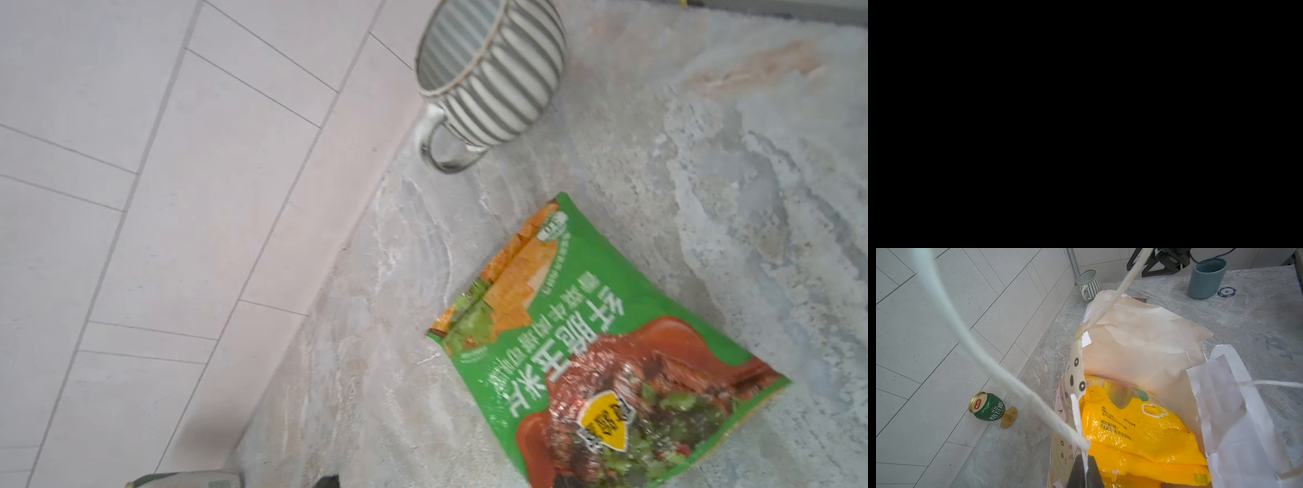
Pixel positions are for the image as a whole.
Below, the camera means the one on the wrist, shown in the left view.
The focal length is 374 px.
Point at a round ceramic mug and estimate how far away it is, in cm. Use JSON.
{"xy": [513, 79], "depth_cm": 23.8}
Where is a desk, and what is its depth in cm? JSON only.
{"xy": [798, 213], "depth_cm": 17.0}
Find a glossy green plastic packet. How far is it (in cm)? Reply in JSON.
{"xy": [595, 351], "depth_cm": 18.2}
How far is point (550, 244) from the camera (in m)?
0.21
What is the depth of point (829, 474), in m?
0.14
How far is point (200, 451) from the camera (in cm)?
53.5
